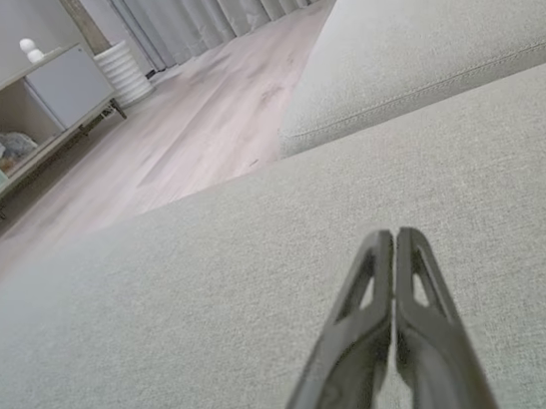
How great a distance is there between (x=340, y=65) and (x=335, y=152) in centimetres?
32.2

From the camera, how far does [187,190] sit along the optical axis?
1.721 m

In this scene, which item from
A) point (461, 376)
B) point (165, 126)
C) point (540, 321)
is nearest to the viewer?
point (461, 376)

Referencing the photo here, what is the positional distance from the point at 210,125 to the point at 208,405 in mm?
2018

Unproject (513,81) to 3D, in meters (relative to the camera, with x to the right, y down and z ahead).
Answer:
(0.212, -0.111, 0.405)

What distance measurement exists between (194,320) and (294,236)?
0.086m

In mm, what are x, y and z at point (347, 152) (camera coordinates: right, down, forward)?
(67, -47, 442)

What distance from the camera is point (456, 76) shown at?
578 mm

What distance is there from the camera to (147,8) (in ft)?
13.014

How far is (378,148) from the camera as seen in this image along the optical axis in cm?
41.3

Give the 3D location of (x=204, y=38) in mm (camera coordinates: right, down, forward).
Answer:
(-508, -1277, 3992)

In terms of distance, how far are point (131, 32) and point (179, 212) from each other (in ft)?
12.884

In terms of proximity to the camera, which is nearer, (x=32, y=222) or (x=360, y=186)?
(x=360, y=186)

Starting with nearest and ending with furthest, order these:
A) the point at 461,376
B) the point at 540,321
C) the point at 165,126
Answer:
the point at 461,376
the point at 540,321
the point at 165,126

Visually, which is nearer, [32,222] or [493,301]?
[493,301]

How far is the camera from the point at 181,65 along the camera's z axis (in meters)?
3.999

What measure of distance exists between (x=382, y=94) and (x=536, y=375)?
489 mm

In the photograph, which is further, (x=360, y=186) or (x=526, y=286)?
(x=360, y=186)

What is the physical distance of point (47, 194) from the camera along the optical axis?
2.621 m

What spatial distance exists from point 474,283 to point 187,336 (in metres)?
0.189

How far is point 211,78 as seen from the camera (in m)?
3.090

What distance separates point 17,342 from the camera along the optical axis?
1.567 feet

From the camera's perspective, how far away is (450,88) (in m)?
0.586
